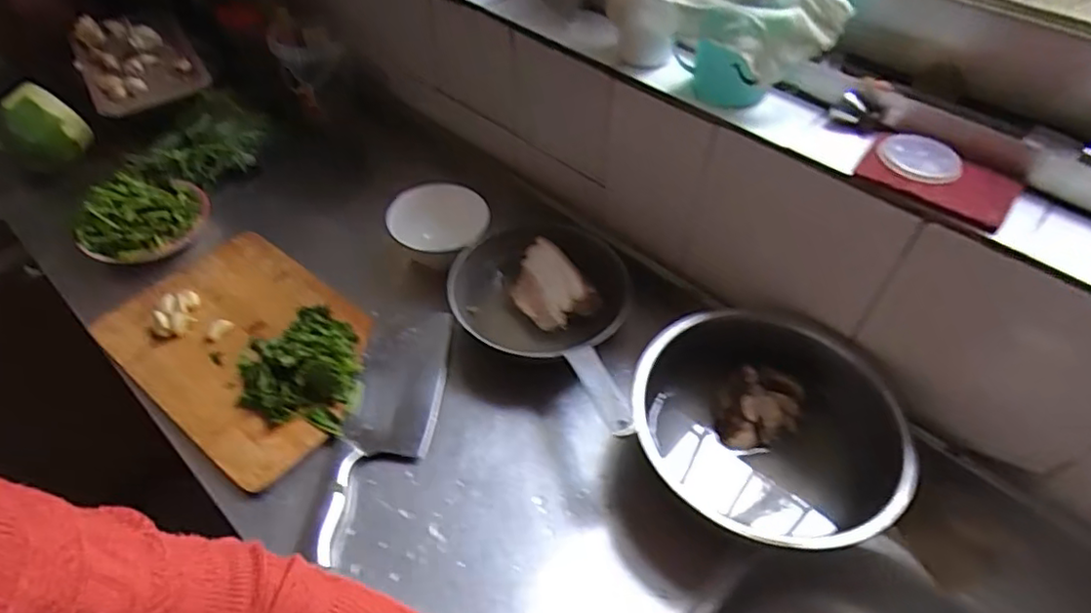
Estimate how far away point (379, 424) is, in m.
0.649
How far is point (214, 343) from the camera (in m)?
0.701
